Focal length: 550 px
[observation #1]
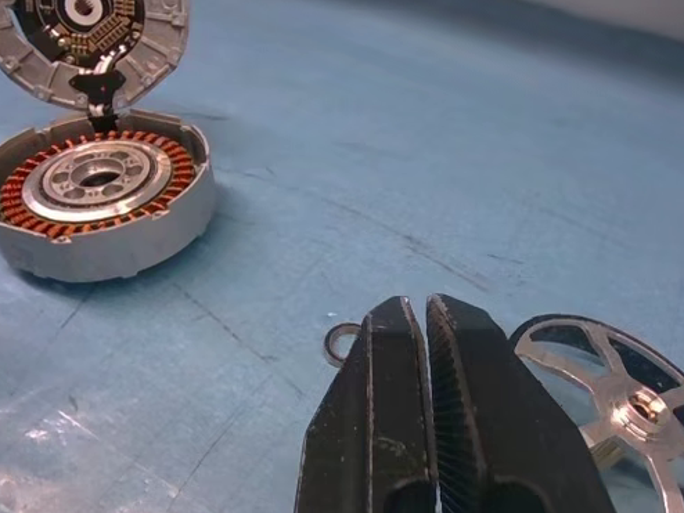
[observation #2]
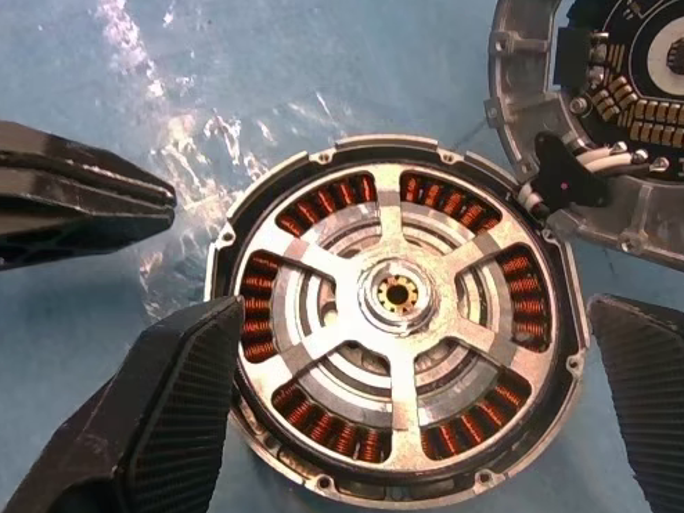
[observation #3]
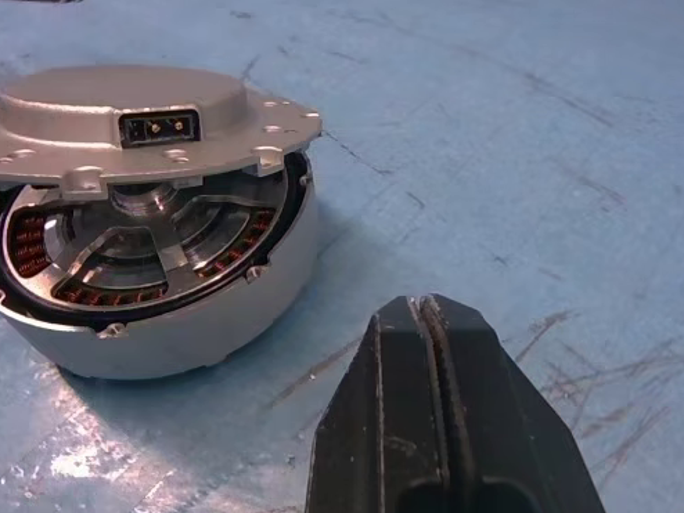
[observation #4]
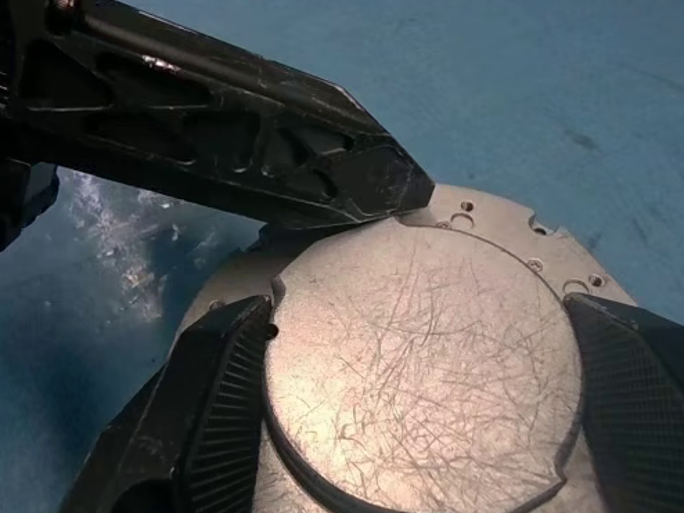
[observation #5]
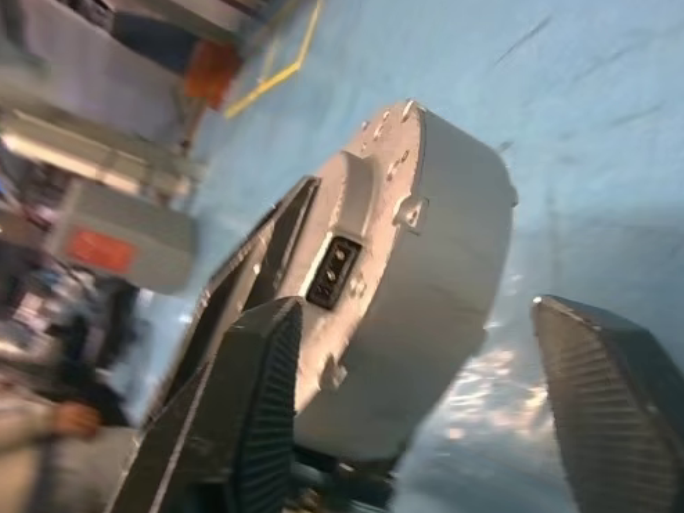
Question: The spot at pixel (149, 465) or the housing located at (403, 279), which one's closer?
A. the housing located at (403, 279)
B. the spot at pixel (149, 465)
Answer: B

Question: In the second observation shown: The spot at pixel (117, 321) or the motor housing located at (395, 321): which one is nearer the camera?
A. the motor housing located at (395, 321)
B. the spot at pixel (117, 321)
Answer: A

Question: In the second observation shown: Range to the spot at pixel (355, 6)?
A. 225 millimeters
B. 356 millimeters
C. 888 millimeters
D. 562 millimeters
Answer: A

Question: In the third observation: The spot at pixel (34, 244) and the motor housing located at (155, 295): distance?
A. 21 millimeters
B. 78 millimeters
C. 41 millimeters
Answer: C

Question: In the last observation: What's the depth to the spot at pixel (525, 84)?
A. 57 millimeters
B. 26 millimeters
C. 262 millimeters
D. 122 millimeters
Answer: C

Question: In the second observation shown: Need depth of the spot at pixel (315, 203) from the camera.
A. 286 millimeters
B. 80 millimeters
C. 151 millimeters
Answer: C

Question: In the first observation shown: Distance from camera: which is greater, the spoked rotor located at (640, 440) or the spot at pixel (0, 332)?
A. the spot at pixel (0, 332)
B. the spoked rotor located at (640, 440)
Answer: A

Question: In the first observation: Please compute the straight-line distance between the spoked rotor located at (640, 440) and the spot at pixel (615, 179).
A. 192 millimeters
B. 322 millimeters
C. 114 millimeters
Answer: A

